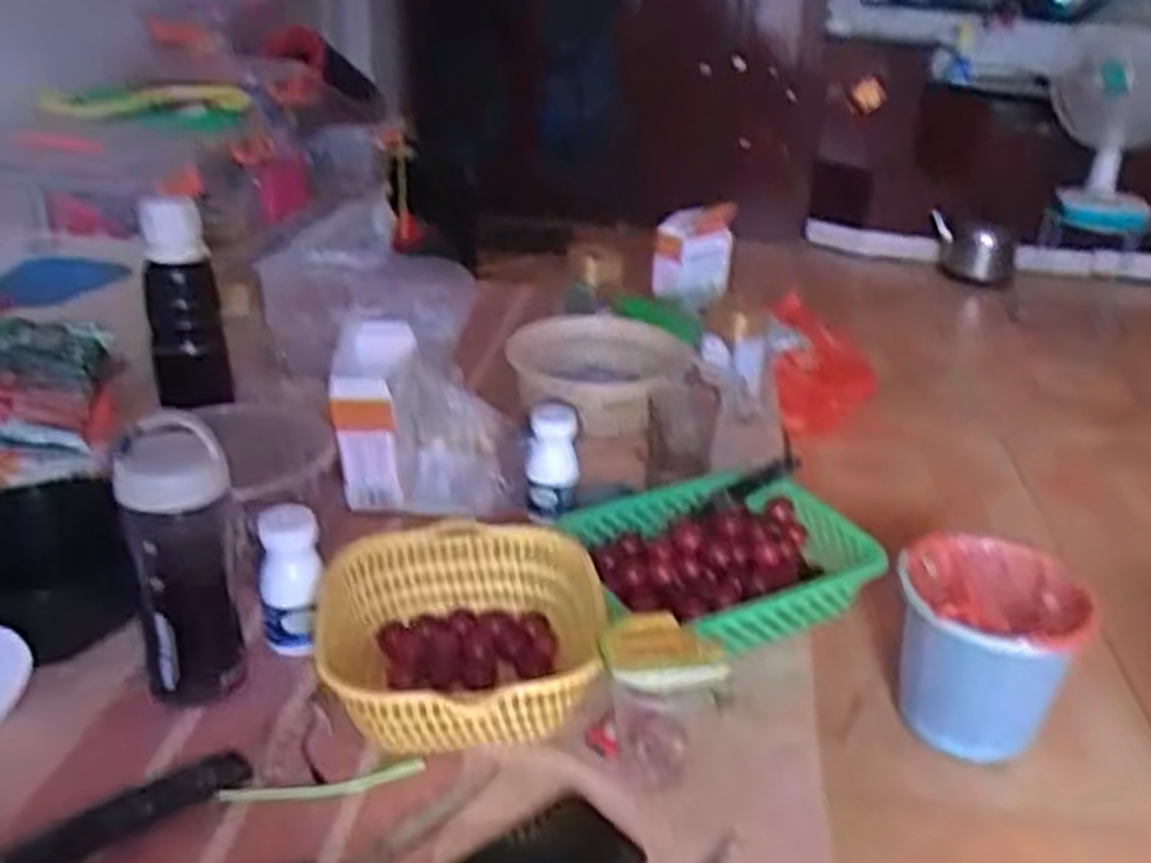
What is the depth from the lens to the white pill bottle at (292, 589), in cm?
76.4
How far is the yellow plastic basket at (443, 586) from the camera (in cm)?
74.4
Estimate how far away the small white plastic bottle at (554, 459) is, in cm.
97.5
